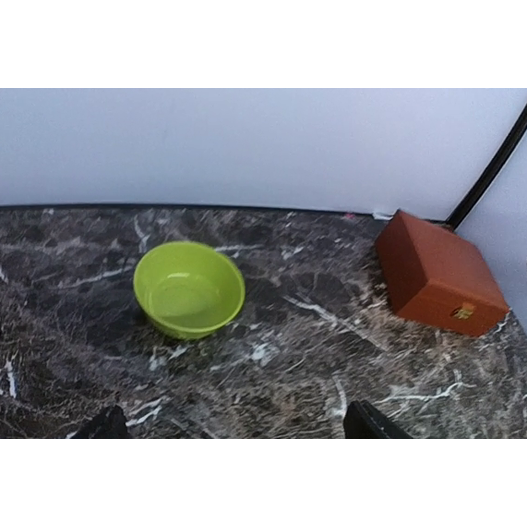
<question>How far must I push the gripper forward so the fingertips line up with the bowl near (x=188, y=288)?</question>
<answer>Approx. 0.253 meters.</answer>
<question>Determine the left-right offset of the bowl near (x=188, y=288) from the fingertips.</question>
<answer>Just about 0.052 meters left.</answer>
